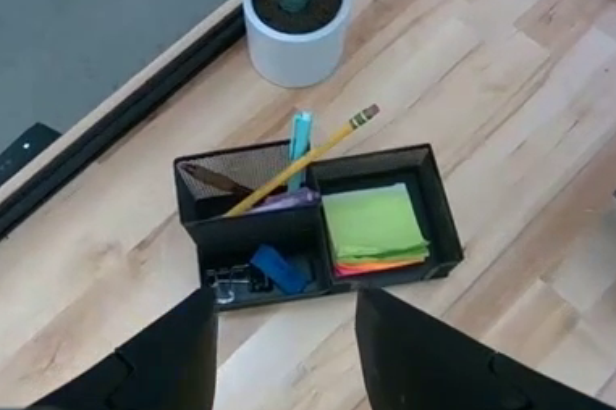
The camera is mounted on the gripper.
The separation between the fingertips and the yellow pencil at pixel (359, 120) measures 26.3 cm.
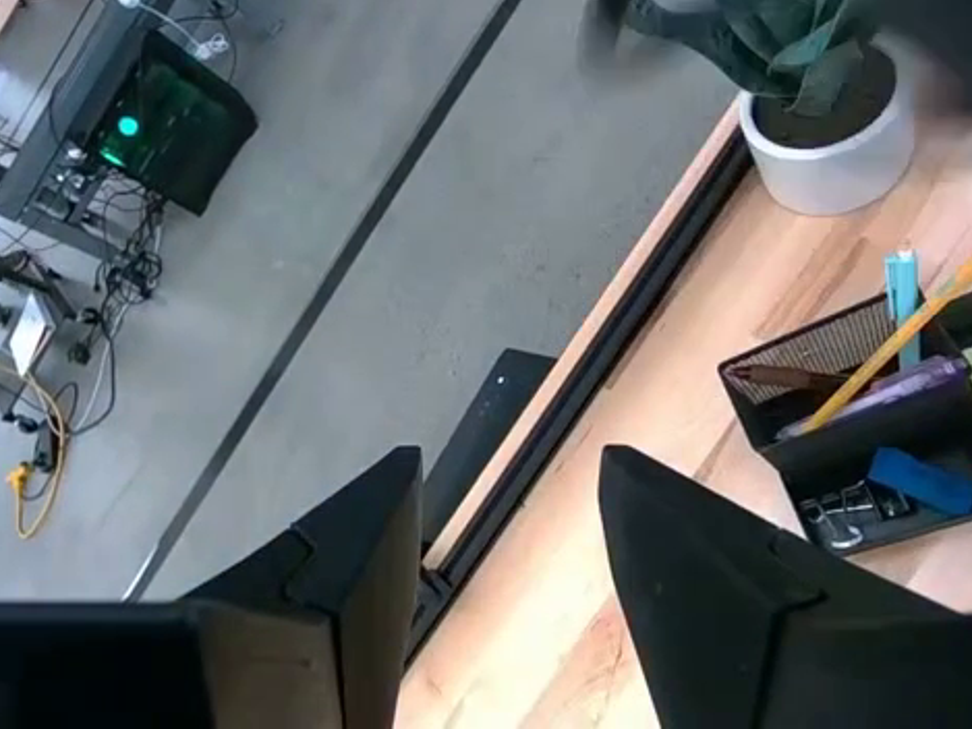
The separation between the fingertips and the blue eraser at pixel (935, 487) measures 36.5 cm.
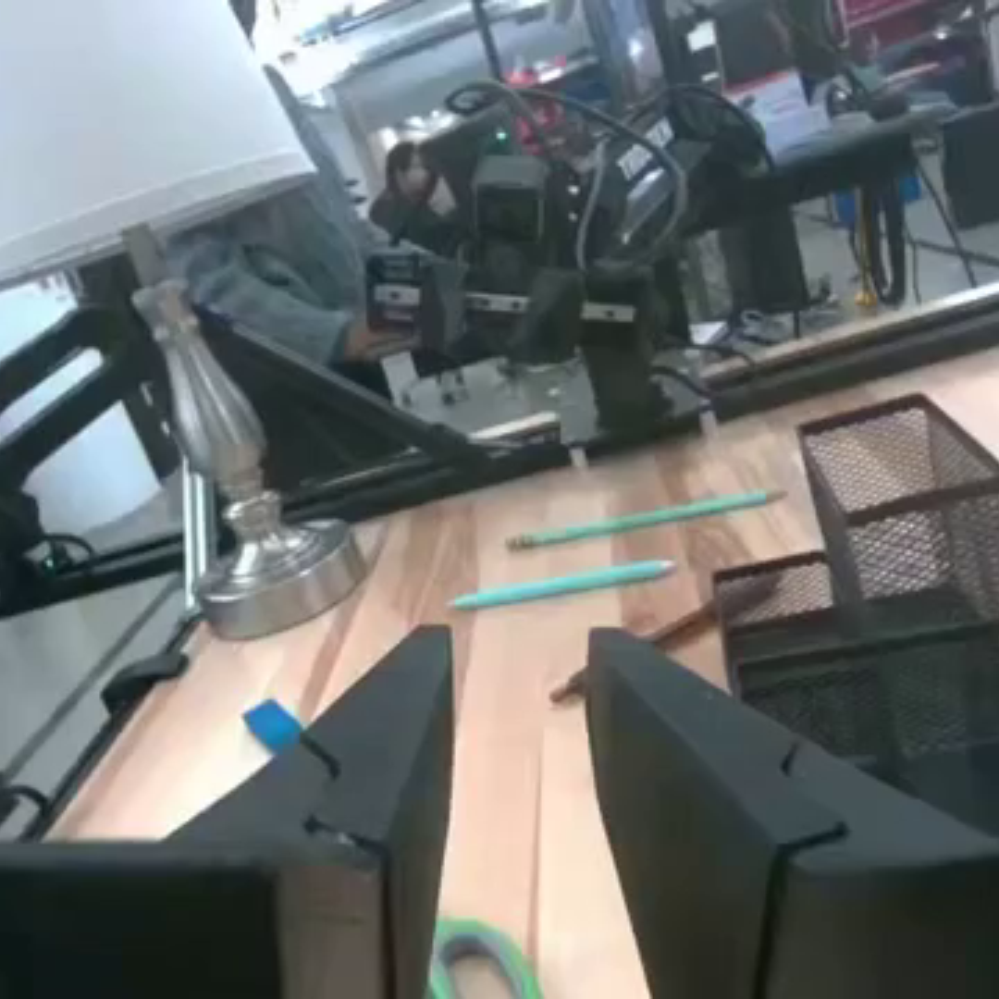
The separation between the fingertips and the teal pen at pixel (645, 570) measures 44.3 cm.
